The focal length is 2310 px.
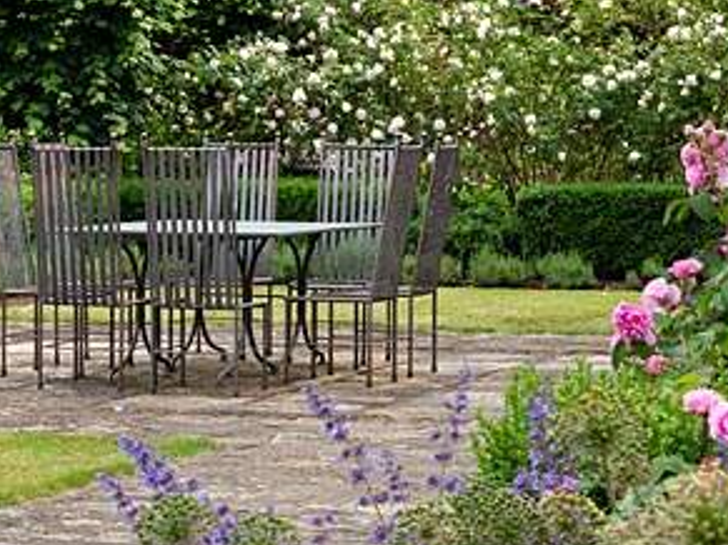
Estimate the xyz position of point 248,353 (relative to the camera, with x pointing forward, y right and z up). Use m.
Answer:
(10.63, -0.53, -0.37)

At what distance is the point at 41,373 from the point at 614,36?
32.3ft

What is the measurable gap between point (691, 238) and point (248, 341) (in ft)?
19.1

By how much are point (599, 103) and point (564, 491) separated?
45.4ft

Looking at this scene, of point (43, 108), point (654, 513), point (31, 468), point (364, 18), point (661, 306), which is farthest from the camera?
point (364, 18)

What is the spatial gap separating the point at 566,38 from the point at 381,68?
7.07ft

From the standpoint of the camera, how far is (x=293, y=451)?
745 cm

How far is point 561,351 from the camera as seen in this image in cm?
1093

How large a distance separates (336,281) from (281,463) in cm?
278

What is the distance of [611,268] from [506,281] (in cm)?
70

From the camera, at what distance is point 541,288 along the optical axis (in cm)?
1559

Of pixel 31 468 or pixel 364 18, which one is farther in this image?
pixel 364 18

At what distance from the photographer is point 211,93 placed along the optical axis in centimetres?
1668

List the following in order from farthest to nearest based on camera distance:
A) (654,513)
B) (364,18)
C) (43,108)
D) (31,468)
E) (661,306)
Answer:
1. (364,18)
2. (43,108)
3. (31,468)
4. (661,306)
5. (654,513)

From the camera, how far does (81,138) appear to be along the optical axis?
1473 centimetres

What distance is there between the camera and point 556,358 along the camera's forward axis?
1052 cm

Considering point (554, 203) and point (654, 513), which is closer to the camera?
point (654, 513)

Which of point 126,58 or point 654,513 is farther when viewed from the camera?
point 126,58

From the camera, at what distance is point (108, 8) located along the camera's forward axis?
14.8 metres

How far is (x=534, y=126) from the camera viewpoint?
1625cm

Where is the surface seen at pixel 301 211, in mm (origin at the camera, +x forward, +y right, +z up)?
(15736, -425, 415)

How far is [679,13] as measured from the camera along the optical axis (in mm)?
16804

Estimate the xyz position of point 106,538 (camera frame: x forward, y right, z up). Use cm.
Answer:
(586, -66, -68)
